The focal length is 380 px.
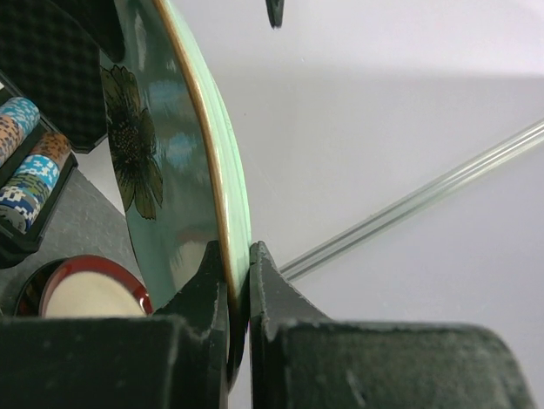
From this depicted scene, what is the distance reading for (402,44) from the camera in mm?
628

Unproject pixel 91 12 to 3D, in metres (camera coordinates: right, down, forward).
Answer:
(-0.068, -0.072, 0.136)

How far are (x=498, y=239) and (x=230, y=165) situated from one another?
30.19 inches

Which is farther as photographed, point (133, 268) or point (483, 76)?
point (483, 76)

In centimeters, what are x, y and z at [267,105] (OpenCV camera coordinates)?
(-0.8, -16.5, 62.7)

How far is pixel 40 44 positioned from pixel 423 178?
0.69 metres

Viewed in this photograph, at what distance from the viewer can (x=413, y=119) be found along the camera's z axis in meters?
0.70

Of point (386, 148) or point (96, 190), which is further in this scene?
point (386, 148)

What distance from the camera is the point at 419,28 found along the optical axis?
62.2 centimetres

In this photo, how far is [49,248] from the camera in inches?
16.59

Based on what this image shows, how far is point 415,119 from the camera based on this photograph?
70.1 cm

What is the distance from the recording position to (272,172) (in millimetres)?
691

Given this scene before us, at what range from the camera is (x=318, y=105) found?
0.65 meters

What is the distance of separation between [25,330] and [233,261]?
2.84 inches

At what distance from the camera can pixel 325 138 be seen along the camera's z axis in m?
0.68

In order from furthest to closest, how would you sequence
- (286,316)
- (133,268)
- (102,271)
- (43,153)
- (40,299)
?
(133,268), (102,271), (43,153), (40,299), (286,316)

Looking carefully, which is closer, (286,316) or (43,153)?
(286,316)

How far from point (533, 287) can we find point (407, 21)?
535 millimetres

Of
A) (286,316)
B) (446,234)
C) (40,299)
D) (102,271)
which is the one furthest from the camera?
(446,234)

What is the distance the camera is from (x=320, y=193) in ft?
2.41

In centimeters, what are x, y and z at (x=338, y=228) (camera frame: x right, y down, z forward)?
(13.4, 4.8, 78.6)

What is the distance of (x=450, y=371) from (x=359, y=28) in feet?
2.13

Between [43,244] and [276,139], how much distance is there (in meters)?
0.40
